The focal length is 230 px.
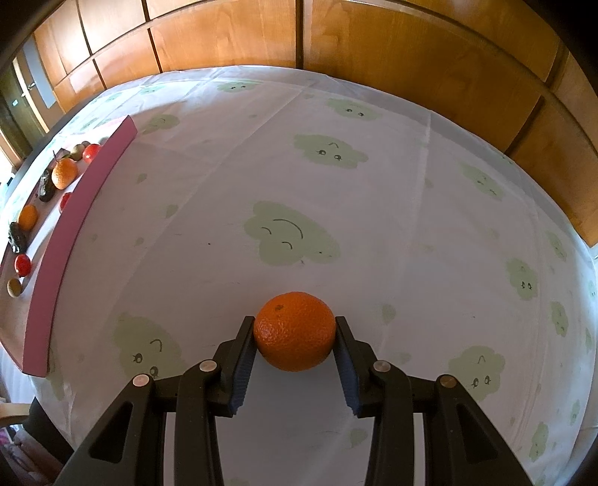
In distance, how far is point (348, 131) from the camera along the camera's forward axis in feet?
0.680

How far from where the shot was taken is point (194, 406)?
0.056m

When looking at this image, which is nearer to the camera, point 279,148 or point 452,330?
point 452,330

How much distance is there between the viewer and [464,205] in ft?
0.574

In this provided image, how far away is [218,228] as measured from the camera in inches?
6.19

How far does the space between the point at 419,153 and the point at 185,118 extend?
0.274 m

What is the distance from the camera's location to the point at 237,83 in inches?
10.11

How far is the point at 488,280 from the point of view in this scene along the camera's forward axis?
0.145 metres

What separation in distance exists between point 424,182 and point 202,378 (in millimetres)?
224

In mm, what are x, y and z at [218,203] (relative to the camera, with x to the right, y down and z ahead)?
(-58, -44, 166)

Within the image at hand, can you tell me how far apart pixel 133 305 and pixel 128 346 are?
0.030m

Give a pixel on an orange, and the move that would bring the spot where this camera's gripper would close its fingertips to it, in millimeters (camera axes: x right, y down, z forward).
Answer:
[294, 331], offset (-1, -5, -30)

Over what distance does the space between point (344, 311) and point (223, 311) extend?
0.244ft

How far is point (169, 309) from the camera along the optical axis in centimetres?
13.2

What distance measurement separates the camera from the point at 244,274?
0.473ft

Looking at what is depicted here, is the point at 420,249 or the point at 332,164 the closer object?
the point at 420,249

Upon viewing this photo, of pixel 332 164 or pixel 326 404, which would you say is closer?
pixel 326 404

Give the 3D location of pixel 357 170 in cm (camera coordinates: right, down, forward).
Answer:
(5.5, -7.8, 18.4)
